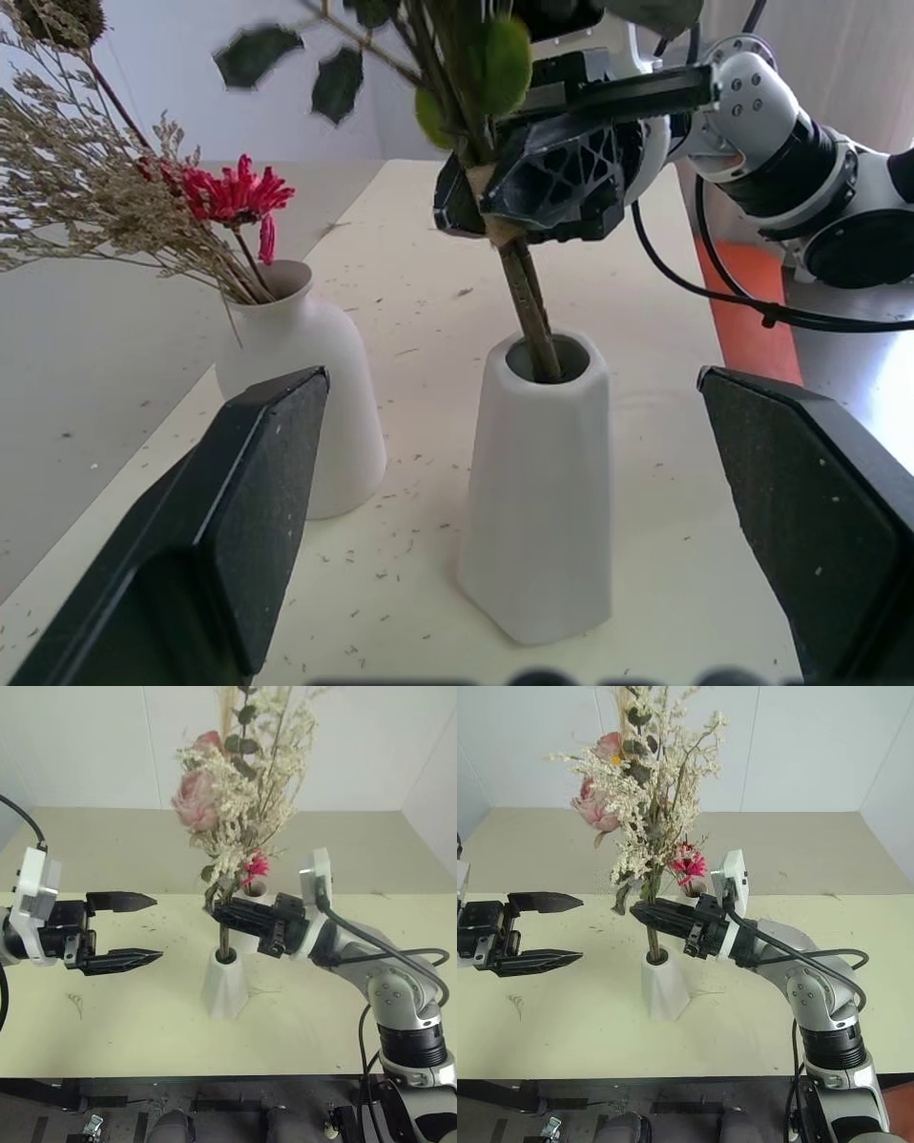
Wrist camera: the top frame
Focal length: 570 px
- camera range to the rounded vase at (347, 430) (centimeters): 30.0
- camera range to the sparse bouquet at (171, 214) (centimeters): 20.2
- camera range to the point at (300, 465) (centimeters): 8.8
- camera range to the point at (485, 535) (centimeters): 23.4
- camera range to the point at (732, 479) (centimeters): 9.5
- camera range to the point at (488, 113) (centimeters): 13.2
